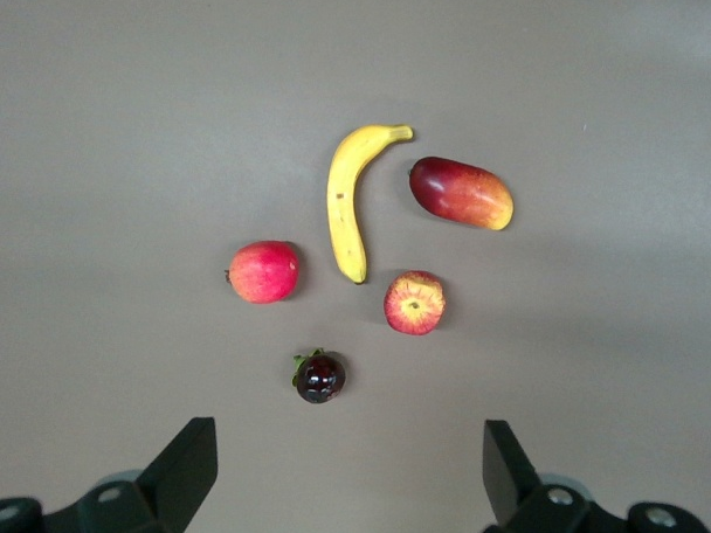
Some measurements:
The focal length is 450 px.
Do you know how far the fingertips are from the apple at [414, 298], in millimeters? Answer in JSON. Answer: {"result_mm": 340}
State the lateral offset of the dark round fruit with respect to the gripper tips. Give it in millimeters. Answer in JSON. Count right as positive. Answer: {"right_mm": -58}
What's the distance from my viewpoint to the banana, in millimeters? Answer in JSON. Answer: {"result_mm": 511}
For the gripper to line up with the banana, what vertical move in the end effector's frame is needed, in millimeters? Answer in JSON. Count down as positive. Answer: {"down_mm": -176}
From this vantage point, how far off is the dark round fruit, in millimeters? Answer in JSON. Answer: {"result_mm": 542}
